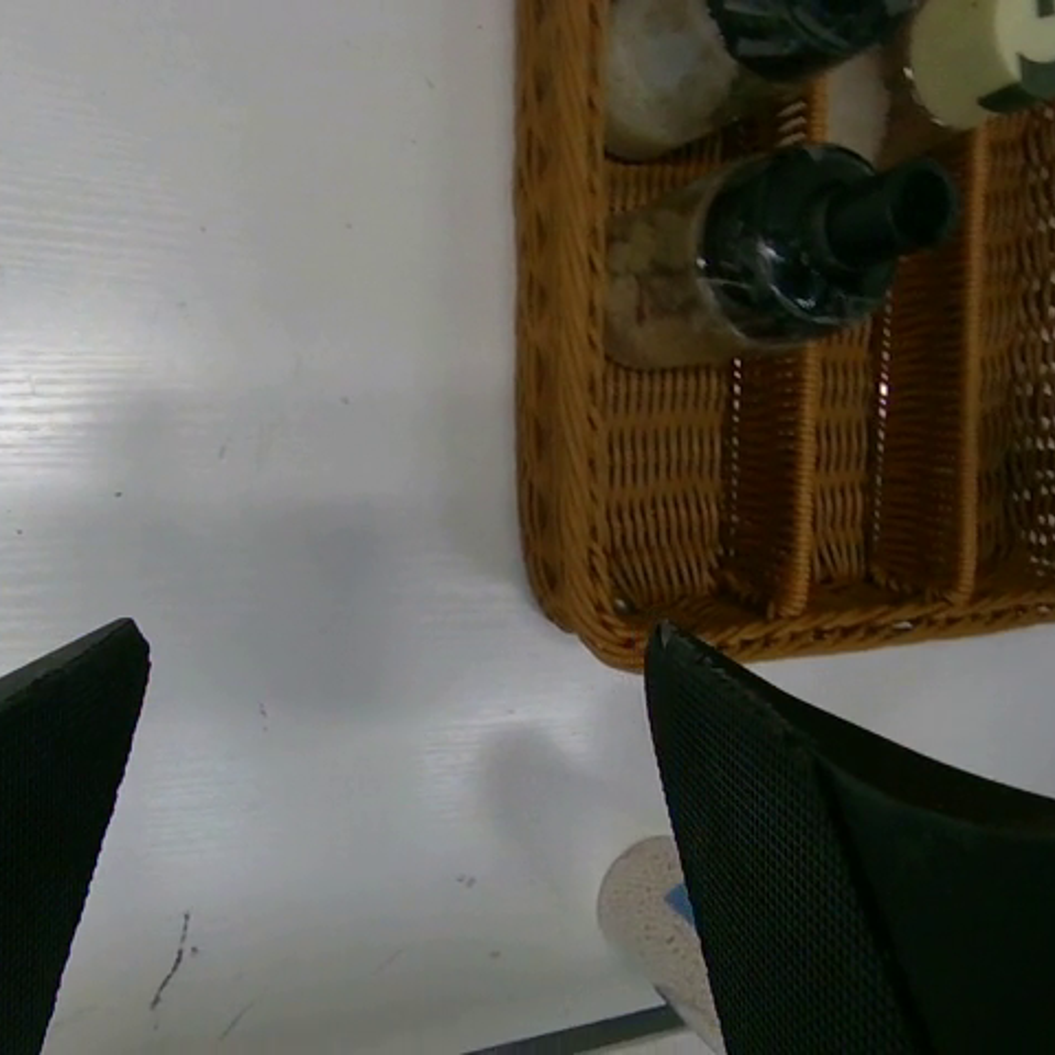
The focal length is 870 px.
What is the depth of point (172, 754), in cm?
32.9
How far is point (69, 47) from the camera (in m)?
0.29
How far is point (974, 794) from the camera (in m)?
0.07
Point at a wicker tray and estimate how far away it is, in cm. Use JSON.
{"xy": [911, 478], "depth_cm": 38.9}
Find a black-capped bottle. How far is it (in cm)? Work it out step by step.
Location: (772, 253)
Endpoints: (746, 160), (803, 340)
Span in the image = sqrt((803 - 746)**2 + (340 - 160)**2) = 189 px
Real span ~ 5.8 cm
Distance from the camera = focal length * real span / span in the image = 870 * 5.8 / 189 = 26.7 cm
